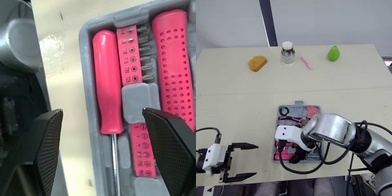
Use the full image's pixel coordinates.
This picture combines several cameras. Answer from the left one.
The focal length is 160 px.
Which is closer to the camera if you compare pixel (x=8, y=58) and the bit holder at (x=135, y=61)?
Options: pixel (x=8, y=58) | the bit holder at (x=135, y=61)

the bit holder at (x=135, y=61)

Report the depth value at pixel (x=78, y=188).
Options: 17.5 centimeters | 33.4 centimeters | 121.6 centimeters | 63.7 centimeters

17.5 centimeters

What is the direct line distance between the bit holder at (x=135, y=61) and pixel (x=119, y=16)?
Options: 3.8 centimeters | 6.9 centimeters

3.8 centimeters

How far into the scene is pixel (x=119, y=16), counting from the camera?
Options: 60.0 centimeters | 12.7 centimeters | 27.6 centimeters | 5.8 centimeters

12.7 centimeters

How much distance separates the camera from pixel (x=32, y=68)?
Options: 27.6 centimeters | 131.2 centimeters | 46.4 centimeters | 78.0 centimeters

27.6 centimeters

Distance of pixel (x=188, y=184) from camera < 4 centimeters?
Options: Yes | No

No

